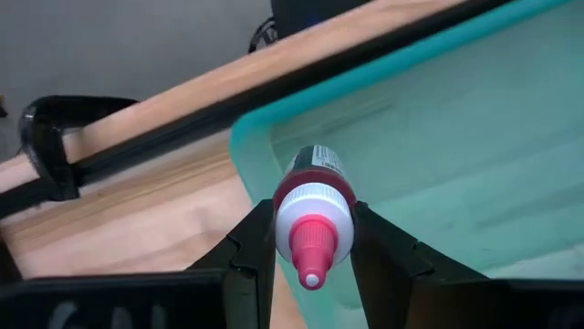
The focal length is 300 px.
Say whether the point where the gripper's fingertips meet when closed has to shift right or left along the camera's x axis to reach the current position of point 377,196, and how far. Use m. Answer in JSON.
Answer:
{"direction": "right", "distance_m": 0.054}

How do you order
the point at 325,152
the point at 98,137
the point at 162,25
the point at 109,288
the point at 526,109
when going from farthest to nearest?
the point at 162,25 → the point at 98,137 → the point at 526,109 → the point at 325,152 → the point at 109,288

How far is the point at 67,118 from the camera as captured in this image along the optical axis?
0.786 ft

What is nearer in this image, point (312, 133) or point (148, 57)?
point (312, 133)

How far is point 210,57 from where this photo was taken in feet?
3.34

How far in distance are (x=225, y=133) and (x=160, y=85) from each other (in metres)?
0.97

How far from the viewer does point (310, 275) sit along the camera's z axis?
74 mm

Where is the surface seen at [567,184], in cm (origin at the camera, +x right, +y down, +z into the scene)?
(19.7, 1.3, 21.1)

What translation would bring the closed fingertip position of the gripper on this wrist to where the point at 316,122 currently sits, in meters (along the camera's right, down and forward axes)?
(0.006, -0.052, 0.113)

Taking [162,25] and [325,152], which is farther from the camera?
[162,25]

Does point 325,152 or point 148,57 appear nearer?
point 325,152

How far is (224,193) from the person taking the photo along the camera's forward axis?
243 mm

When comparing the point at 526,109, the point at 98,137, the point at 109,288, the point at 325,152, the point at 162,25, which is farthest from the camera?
the point at 162,25

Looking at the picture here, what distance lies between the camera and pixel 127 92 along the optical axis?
1.08 m

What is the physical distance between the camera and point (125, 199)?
0.26 m

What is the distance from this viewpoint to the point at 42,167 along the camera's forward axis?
8.45 inches

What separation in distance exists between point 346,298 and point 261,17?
95.7 cm

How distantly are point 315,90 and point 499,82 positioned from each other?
0.424ft

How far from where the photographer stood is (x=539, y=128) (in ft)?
0.68

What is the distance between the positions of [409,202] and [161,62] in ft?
3.50

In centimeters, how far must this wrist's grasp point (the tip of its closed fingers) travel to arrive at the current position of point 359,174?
12.3

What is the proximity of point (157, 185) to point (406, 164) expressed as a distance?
0.20 metres

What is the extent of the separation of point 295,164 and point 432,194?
0.483ft

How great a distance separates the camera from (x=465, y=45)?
7.94 inches

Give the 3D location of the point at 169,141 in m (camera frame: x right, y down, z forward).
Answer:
(-0.097, -0.020, 0.229)

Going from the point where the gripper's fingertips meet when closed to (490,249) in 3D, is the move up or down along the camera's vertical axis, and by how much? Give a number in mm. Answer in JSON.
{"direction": "down", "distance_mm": 45}

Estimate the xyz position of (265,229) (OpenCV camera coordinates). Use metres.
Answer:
(-0.008, 0.017, 0.080)
